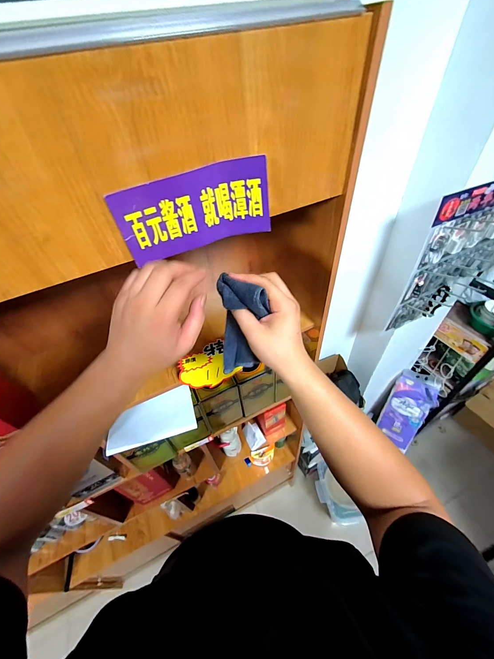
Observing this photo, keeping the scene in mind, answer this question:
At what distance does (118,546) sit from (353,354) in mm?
1496

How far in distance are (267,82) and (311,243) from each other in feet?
1.012

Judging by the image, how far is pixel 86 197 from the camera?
28.5 centimetres

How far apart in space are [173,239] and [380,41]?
0.340 metres

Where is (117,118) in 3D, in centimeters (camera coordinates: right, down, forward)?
(-12.9, -21.0, 25.4)

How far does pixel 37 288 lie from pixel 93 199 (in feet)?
0.434

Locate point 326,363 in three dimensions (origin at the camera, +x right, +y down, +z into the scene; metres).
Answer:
(0.441, 0.187, 1.507)

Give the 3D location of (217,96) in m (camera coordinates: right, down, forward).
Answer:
(-0.031, -0.252, 0.278)

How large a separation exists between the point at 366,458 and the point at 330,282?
0.340m

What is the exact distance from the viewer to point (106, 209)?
30.0cm

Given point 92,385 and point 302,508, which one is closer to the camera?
point 92,385

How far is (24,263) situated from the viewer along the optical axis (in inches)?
11.67

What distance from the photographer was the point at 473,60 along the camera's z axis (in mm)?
638

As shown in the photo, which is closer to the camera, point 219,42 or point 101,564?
point 219,42

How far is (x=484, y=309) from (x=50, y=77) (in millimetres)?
1627

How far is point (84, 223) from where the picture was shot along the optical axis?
0.299 meters

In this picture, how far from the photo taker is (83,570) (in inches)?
46.84

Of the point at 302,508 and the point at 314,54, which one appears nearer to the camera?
the point at 314,54

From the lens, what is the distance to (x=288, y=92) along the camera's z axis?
30.4 centimetres

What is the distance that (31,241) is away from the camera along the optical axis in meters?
0.285

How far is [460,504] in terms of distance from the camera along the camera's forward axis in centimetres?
179.0

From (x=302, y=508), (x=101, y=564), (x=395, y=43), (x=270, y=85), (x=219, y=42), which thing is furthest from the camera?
(x=302, y=508)

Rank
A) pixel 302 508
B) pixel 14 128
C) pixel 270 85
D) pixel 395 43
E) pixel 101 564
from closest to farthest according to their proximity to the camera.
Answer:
1. pixel 14 128
2. pixel 270 85
3. pixel 395 43
4. pixel 101 564
5. pixel 302 508
